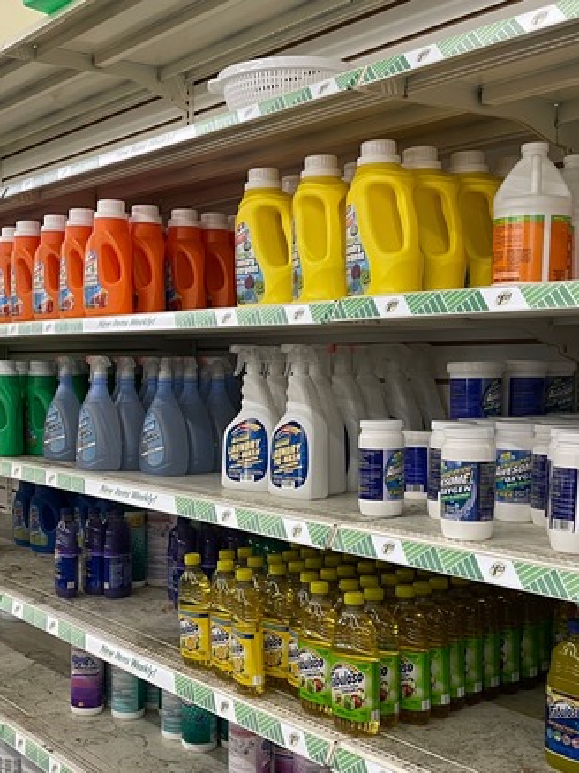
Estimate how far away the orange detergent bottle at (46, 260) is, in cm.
243.8
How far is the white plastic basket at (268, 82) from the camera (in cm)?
180.8
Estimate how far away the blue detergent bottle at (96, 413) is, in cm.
234.4
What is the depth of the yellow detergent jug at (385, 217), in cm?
156.6
